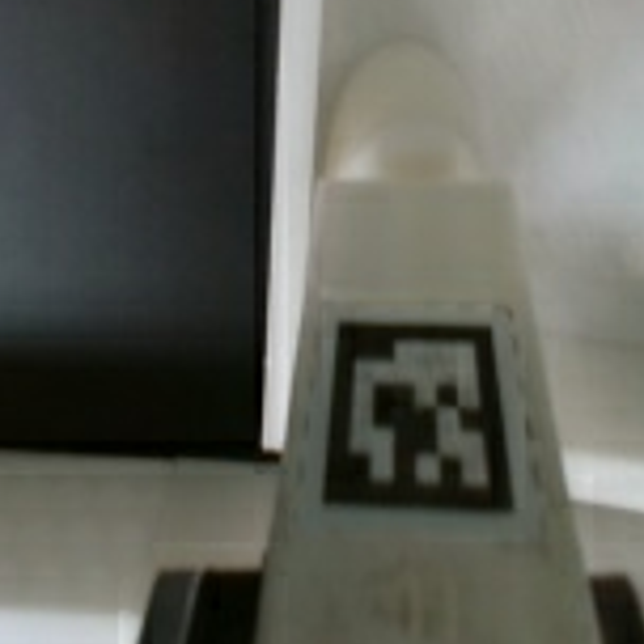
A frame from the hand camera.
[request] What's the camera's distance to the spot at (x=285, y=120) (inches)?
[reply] Depth: 5.4 inches.
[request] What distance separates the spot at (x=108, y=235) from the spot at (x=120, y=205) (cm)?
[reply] About 0.5 centimetres.
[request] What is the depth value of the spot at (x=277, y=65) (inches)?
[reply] It's roughly 5.5 inches from the lens.
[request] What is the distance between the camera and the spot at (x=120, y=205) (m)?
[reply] I'd say 0.150 metres.
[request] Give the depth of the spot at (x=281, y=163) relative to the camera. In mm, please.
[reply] I'd say 141 millimetres.
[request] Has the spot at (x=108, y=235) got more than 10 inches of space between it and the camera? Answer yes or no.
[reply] No.
